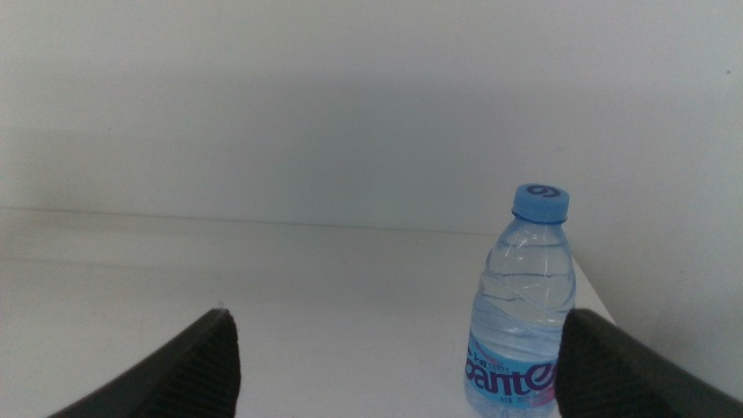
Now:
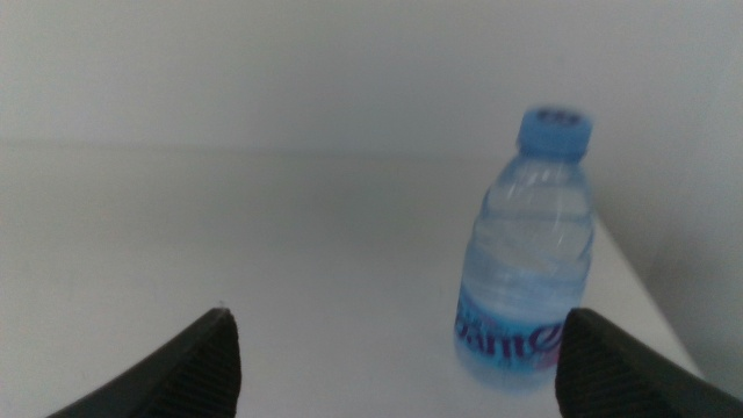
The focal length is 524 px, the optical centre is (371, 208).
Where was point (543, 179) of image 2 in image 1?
[533, 240]
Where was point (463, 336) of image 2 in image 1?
[472, 377]
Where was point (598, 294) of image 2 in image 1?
hidden
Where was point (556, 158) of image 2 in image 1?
[541, 223]
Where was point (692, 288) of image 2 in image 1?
[688, 360]
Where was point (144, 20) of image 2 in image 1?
[205, 112]
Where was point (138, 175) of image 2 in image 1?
[189, 241]
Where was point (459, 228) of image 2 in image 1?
[469, 293]
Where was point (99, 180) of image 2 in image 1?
[155, 244]
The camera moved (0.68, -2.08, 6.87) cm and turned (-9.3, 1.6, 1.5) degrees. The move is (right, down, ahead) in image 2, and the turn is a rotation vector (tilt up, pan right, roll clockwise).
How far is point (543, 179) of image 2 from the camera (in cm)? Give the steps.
In image 1: (533, 240)
Lens distortion: small
With the camera's turn undone = (533, 240) rotated by (9.3, -1.6, -1.5) degrees = (517, 151)
Disparity in y = 151 - 179 = -28 px
Pixels from centre = 151 - 208 = -57 px
Depth = (focal length * move down - pixels from centre * move ahead) / disparity = (524 * (-2.08) - (-57) * 6.87) / (-28) = (-1089.92 - (-391.59)) / (-28) = -698.33 / (-28) = 24.9 cm
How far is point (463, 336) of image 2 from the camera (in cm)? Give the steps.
In image 1: (472, 377)
Lens distortion: small
With the camera's turn undone = (472, 377) rotated by (9.3, -1.6, -1.5) degrees = (457, 284)
Disparity in y = 284 - 336 = -52 px
Pixels from centre = 284 - 208 = 76 px
Depth = (focal length * move down - pixels from centre * move ahead) / disparity = (524 * (-2.08) - 76 * 6.87) / (-52) = (-1089.92 - 522.12) / (-52) = -1612.04 / (-52) = 31.0 cm
